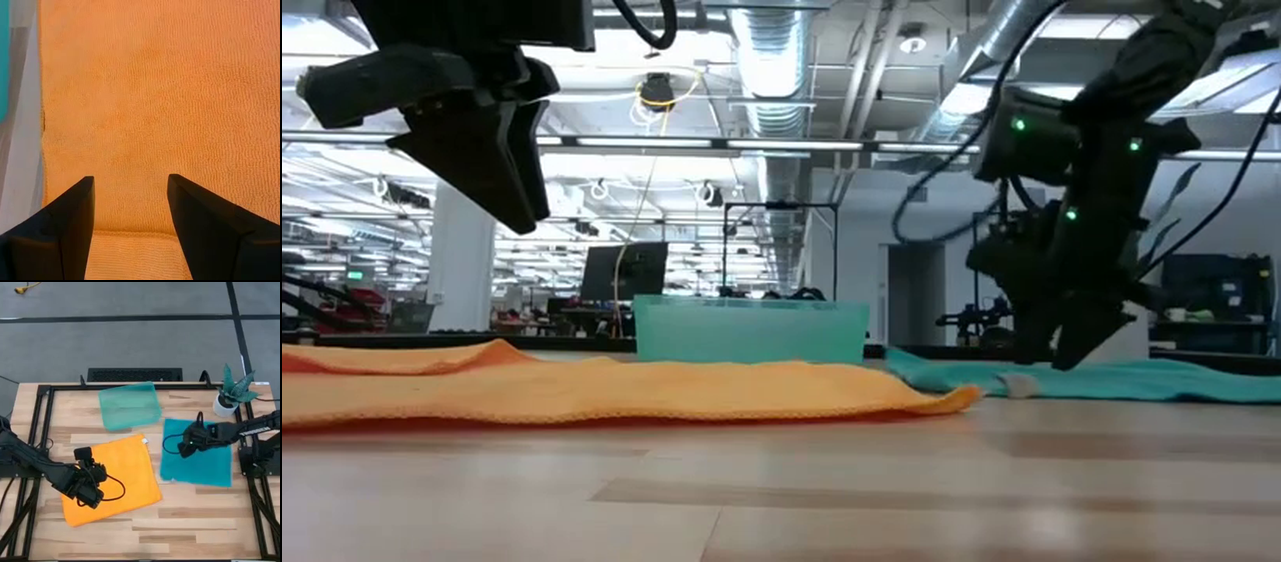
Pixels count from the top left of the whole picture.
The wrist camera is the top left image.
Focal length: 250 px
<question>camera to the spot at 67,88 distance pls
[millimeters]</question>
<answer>238 mm</answer>
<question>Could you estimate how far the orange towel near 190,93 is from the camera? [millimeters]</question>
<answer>200 mm</answer>
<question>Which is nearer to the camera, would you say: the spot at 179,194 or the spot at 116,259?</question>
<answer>the spot at 179,194</answer>
